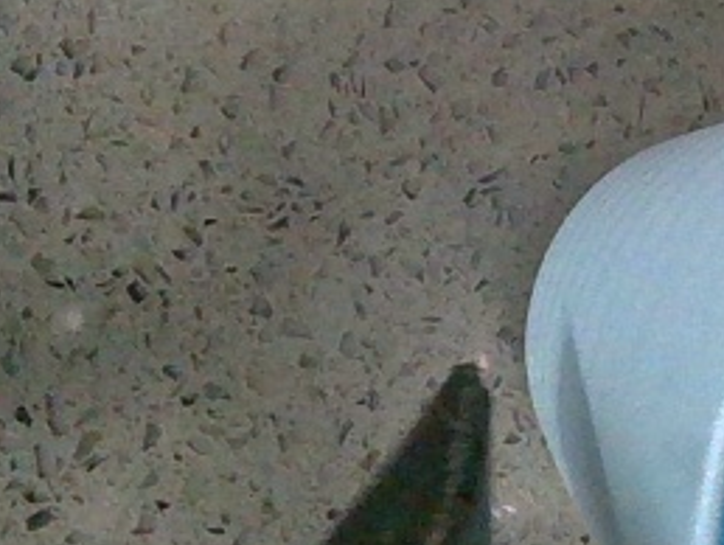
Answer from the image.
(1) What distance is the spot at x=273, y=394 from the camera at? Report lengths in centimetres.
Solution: 14.7 cm from the camera.
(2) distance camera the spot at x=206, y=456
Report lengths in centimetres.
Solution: The depth is 14.5 cm.
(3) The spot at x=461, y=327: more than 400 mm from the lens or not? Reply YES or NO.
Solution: NO
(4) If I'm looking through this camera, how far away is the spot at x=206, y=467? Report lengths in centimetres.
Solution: Roughly 14.5 cm from the viewpoint.
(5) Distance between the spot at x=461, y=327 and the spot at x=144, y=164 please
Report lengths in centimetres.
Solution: Somewhere around 4.6 cm.
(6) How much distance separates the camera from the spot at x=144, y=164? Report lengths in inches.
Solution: About 5.7 in from the camera.
